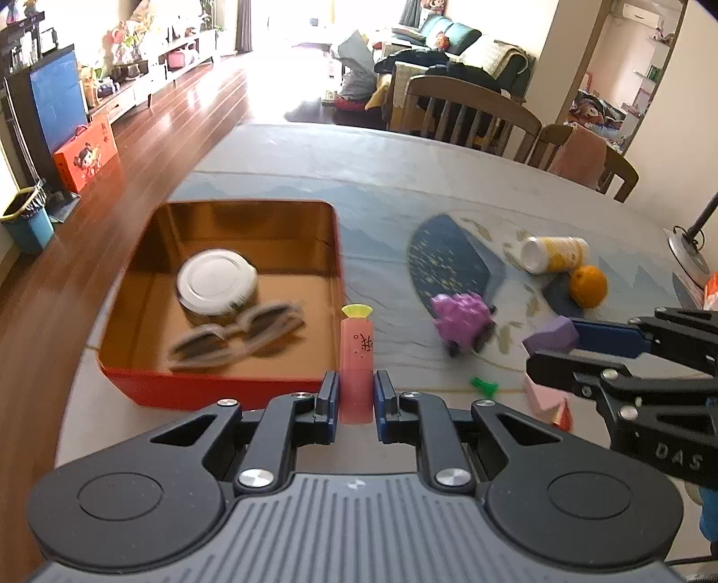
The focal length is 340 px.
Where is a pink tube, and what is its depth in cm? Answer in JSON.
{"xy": [357, 331], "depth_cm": 15.2}
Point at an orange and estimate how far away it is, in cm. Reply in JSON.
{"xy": [587, 282], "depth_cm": 33.2}
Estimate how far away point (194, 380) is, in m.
0.191
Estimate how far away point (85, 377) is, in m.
0.225
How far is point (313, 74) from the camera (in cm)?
269.3
